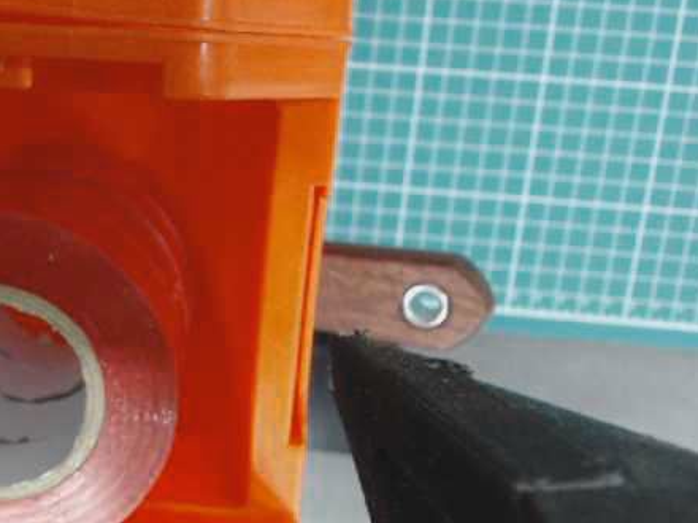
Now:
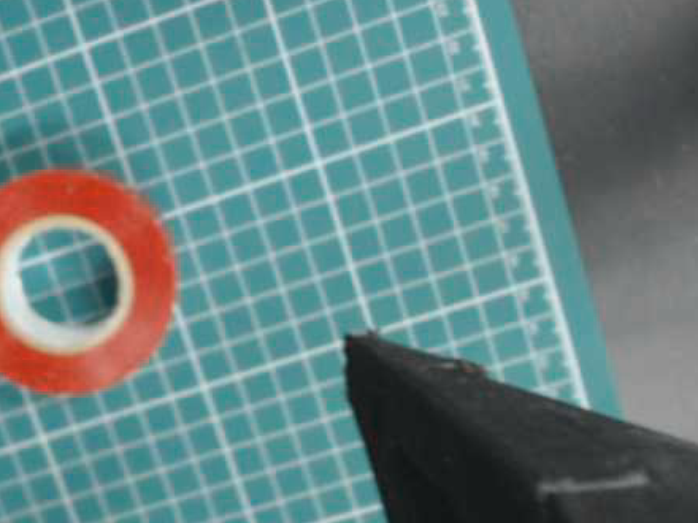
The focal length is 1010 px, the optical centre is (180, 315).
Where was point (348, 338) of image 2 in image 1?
moved
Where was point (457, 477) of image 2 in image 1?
on the gripper
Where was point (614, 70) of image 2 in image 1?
out of view
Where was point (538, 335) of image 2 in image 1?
out of view
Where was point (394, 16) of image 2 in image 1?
out of view
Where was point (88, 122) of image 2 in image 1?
out of view
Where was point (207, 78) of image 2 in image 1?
out of view
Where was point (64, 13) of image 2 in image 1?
out of view
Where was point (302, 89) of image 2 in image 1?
out of view
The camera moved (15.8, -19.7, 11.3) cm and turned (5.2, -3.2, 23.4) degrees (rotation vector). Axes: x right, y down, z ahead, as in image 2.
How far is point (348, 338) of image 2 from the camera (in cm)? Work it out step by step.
Match in image 1: it moved, so can't triangulate
Depth by eye: about 16.3 cm
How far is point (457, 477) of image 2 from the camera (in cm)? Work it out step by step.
Match in image 1: it moves with the camera, so can't triangulate
Depth by eye: about 11.8 cm
